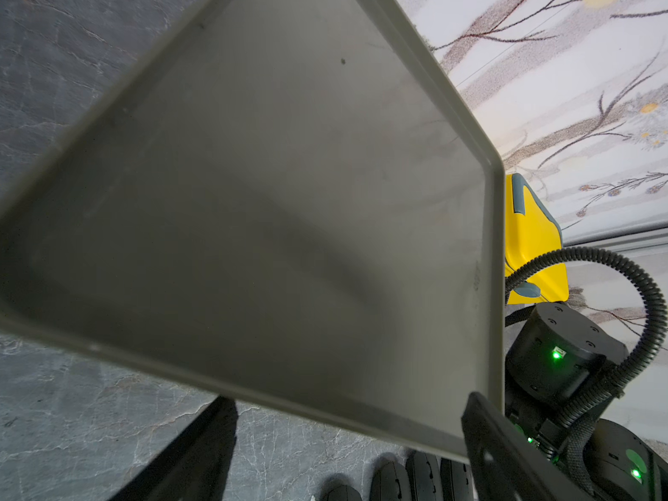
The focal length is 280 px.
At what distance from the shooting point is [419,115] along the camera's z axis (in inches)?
6.25

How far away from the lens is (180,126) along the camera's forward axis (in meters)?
0.09

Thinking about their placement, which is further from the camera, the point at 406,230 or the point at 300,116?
the point at 406,230

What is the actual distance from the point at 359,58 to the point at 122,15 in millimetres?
276

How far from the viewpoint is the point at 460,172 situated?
177 mm

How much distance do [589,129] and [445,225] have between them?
21.49 inches

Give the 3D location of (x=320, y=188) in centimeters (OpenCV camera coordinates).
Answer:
(-0.5, -2.3, 11.6)

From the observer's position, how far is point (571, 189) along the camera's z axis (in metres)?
0.61

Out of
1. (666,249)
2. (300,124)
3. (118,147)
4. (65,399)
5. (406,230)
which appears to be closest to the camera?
(118,147)

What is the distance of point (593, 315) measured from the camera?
0.71 meters

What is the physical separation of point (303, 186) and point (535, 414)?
0.25 metres

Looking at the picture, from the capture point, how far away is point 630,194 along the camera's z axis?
594 millimetres

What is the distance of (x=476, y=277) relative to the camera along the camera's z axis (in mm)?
170

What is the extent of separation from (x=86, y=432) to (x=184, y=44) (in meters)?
0.25

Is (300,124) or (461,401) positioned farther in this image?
(461,401)

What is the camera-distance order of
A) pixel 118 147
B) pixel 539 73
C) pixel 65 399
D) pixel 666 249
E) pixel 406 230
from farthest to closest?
pixel 666 249, pixel 539 73, pixel 65 399, pixel 406 230, pixel 118 147

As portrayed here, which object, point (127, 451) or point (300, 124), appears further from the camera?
point (127, 451)

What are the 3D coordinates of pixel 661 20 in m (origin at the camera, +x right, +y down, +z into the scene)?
(0.421, -0.277, 0.340)

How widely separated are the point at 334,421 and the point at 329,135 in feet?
0.35

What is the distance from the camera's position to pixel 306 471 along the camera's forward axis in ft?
0.98

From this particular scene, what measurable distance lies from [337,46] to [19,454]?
0.29 meters

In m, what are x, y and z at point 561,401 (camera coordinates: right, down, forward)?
(0.173, 0.107, 0.208)

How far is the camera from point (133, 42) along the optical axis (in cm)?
27.4
